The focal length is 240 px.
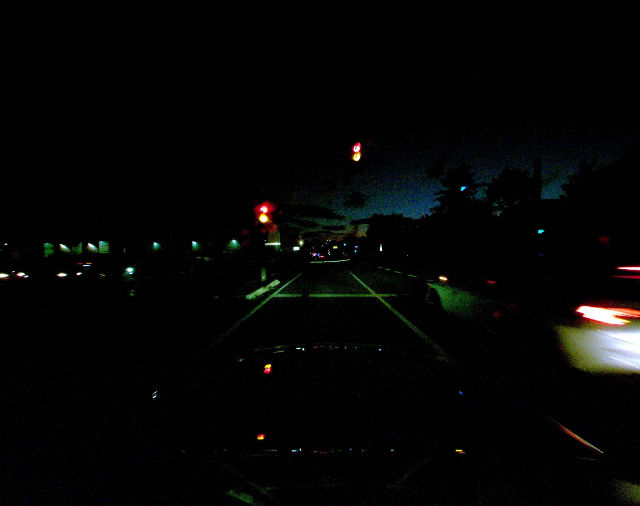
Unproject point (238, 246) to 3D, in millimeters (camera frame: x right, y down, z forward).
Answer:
(-24311, -1426, 67530)

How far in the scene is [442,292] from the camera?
5212mm

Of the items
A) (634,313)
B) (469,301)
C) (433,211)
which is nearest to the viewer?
(634,313)

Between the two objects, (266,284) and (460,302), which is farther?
(266,284)

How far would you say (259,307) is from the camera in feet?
21.6

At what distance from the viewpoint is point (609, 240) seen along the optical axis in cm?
1547

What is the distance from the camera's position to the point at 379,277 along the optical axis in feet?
46.4

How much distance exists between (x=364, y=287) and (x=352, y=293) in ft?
5.11

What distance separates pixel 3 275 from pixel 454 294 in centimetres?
3641

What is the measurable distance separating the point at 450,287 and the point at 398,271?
548 inches

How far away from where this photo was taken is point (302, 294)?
865 cm

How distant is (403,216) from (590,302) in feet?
218

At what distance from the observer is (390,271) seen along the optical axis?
60.4 feet

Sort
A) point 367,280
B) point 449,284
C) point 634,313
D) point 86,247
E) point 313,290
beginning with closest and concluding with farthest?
point 634,313 → point 449,284 → point 313,290 → point 367,280 → point 86,247

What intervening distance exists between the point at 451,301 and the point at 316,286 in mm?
6568

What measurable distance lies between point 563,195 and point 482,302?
2234 centimetres

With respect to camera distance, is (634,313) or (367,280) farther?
(367,280)

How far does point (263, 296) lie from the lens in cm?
817

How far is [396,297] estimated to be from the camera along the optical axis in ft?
26.1

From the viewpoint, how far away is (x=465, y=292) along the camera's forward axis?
14.3ft

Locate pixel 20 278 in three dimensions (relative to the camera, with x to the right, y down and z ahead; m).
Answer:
(-28.74, 2.54, 22.61)

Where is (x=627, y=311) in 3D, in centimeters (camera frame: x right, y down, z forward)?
(303, 59, 240)

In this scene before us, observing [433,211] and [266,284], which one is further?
[433,211]
